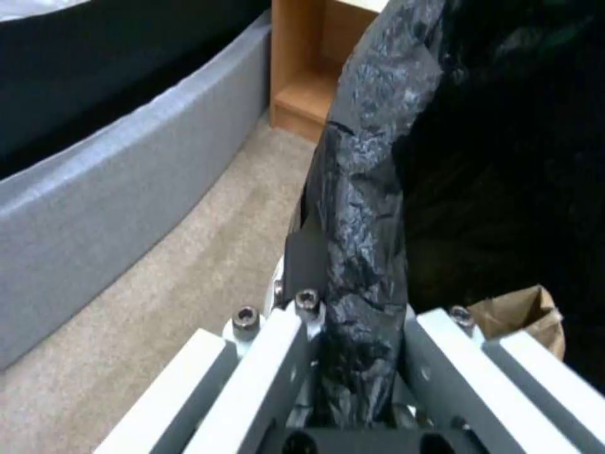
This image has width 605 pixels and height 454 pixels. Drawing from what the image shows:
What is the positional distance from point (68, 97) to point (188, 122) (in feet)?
0.62

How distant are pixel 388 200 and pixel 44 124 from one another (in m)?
0.50

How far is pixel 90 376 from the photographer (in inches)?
17.46

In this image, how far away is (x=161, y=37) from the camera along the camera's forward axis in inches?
20.80

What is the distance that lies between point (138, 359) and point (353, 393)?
0.47 m

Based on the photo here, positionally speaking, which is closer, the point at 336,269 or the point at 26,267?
the point at 336,269

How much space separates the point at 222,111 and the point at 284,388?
2.136ft

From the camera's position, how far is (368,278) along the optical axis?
0.09 metres

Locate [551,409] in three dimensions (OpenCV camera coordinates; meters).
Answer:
(0.055, 0.031, 0.068)

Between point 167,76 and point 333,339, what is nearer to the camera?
point 333,339

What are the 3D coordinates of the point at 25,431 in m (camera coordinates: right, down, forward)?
(-0.361, 0.201, 0.397)

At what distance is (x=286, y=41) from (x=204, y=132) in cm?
31.5

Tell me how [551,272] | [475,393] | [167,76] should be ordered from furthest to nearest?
[167,76], [551,272], [475,393]

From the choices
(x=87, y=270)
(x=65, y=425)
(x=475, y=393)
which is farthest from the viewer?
(x=87, y=270)

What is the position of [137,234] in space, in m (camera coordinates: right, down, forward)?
(-0.294, 0.012, 0.544)

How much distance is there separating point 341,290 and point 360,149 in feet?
0.11

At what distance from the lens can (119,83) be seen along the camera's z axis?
48.4cm

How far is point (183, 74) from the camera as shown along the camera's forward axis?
0.59m

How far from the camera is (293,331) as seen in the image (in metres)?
0.09

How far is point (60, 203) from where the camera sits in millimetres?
421

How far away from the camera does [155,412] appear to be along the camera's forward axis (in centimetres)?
6.7

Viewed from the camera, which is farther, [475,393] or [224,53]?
[224,53]

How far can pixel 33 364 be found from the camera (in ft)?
1.46
